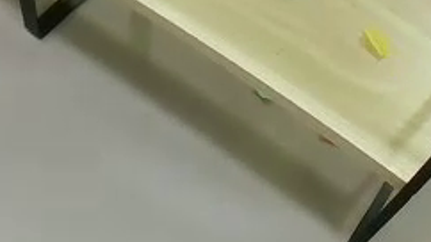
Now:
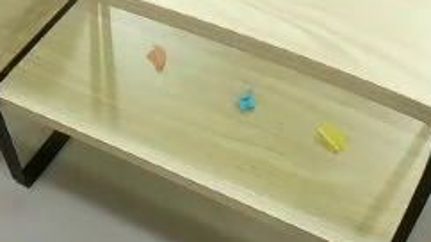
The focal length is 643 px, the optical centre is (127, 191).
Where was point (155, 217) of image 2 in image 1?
[169, 92]
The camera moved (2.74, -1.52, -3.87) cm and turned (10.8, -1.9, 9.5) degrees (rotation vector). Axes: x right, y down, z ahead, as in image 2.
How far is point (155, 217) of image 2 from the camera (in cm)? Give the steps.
In image 1: (169, 92)
Lens distortion: small
Corrected for the turn = (169, 92) rotated by (-10.8, 1.9, -9.5) degrees = (183, 206)
Disparity in x = 183 - 155 = 28 px
Pixels from centre = 183 - 127 = 56 px
Depth = (focal length * move right - pixels from centre * move ahead) / disparity = (643 * 2.74 - 56 * (-3.87)) / 28 = (1761.82 - (-216.72)) / 28 = 1978.54 / 28 = 70.7 cm
